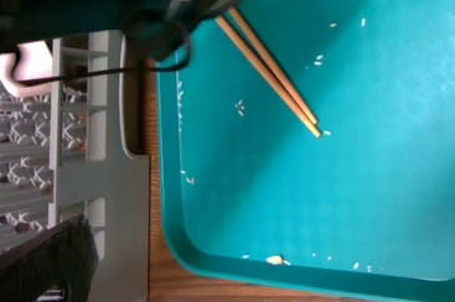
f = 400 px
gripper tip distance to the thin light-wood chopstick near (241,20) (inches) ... 12
